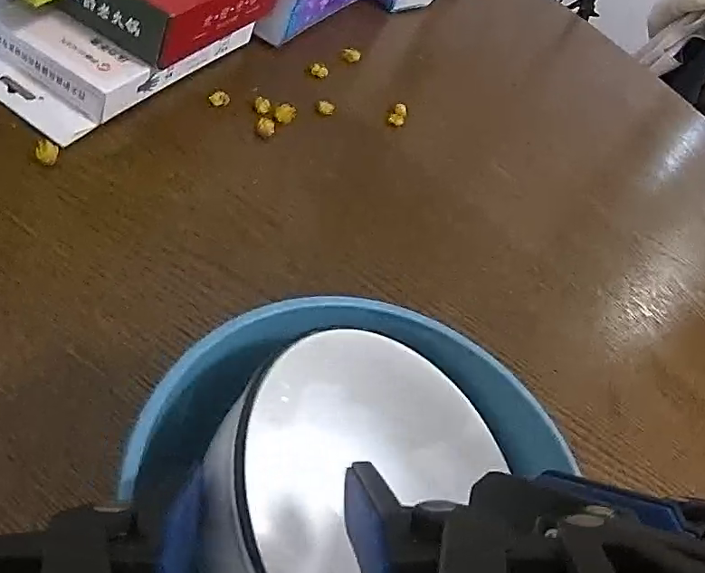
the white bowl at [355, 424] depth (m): 0.18
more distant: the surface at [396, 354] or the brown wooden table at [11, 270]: brown wooden table at [11, 270]
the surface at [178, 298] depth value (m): 0.28
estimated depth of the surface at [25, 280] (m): 0.25
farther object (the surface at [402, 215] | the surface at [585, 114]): surface at [585, 114]
